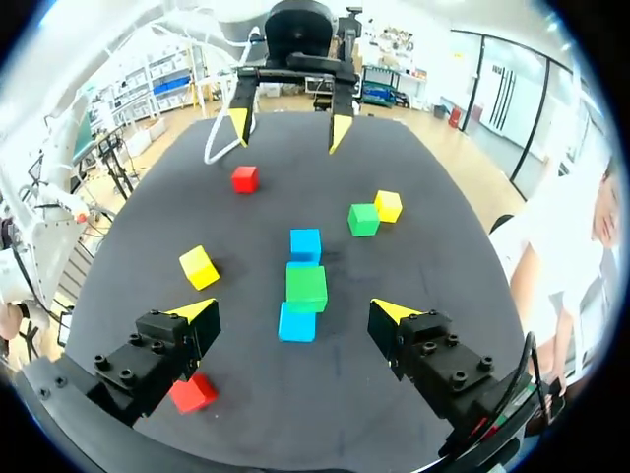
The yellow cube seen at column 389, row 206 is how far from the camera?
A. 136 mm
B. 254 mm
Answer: B
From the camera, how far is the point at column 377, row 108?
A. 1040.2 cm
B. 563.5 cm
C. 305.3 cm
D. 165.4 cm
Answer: C
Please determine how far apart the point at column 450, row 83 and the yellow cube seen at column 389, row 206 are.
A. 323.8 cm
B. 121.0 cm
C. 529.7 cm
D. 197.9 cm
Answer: C
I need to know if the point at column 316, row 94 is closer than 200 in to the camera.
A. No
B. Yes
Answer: B
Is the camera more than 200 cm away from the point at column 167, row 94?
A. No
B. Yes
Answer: B
